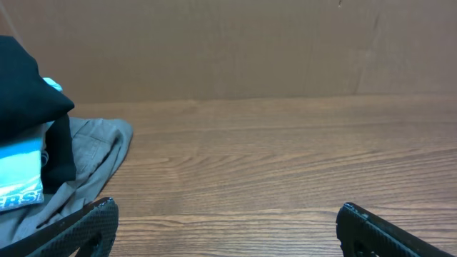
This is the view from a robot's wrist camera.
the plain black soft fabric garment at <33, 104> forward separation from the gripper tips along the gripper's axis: 0.152 m
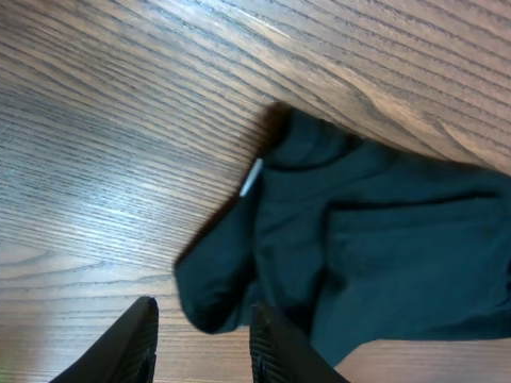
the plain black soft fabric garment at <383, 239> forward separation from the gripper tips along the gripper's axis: 0.135 m
